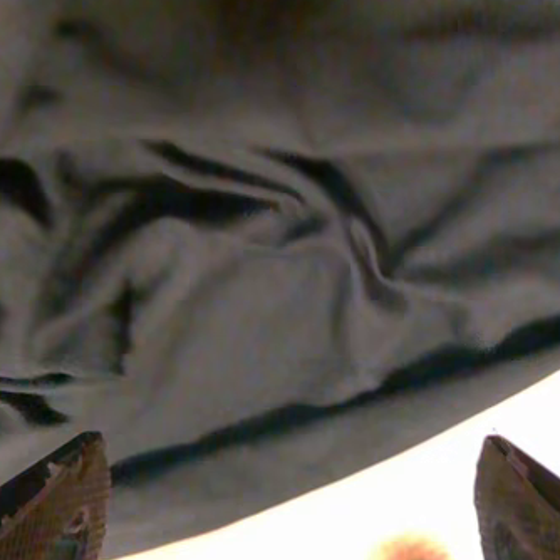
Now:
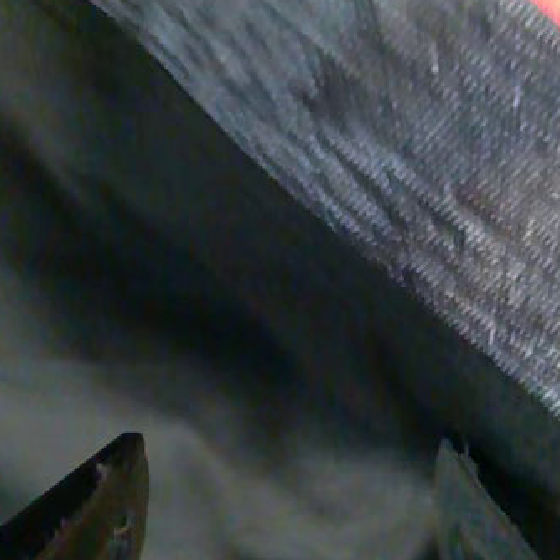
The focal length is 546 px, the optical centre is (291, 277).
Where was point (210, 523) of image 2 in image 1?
[353, 385]
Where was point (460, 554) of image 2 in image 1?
on the gripper
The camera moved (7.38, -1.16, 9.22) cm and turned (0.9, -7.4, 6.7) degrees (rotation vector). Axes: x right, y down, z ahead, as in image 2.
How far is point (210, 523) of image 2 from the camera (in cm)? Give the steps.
Match in image 1: (353, 385)
Lens distortion: small
With the camera's turn undone = (353, 385) rotated by (-0.9, 7.4, -6.7) degrees = (439, 384)
Shift in x = 439 − 210 = 229 px
Pixels from centre = 439 − 291 = 148 px
Depth = (focal length × move right − pixels from centre × move ahead) ÷ shift = (546 × 7.38 − 148 × 9.22) ÷ 229 = (4029.48 − 1364.56) ÷ 229 = 2664.92 ÷ 229 = 11.6 cm
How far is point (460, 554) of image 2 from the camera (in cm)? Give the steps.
Match in image 1: it moves with the camera, so can't triangulate
Estimated depth ≈ 8.0 cm
